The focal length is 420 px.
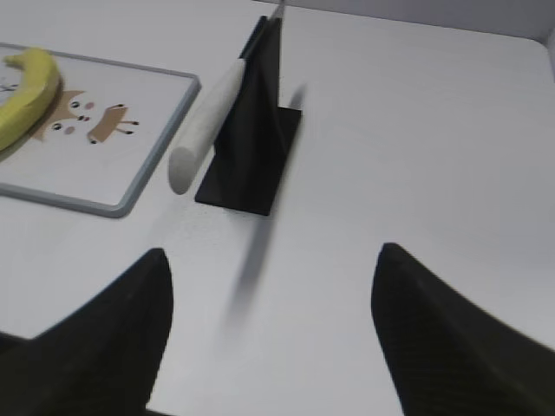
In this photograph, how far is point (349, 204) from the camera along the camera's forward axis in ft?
1.39

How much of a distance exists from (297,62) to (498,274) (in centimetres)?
35.0

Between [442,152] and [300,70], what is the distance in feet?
0.68

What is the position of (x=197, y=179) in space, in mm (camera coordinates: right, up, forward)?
(-85, 13, 442)

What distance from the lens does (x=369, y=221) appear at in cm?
41.2

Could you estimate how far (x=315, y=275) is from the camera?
14.81 inches

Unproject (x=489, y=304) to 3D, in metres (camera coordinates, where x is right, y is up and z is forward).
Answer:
(0.177, -0.095, 0.362)

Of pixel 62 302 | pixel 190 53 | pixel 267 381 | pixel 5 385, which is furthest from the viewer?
pixel 190 53

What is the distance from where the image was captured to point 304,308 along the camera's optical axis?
0.36 meters

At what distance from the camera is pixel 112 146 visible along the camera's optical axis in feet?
1.51

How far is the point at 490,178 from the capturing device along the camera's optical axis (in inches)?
17.53

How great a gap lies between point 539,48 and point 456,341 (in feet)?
2.12

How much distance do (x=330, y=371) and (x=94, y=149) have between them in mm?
326

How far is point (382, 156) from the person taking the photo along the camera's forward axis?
1.522ft

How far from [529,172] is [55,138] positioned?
509 millimetres

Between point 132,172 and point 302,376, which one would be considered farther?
point 132,172

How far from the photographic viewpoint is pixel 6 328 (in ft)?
1.13

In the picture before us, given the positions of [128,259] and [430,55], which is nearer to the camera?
[128,259]

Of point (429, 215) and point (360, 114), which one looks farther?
point (360, 114)

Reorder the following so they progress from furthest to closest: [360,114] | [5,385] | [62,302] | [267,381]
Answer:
[360,114]
[62,302]
[267,381]
[5,385]

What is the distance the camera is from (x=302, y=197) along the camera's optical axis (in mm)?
429

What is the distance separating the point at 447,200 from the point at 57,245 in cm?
37.5

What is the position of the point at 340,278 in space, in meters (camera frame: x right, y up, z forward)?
(0.054, -0.076, 0.375)
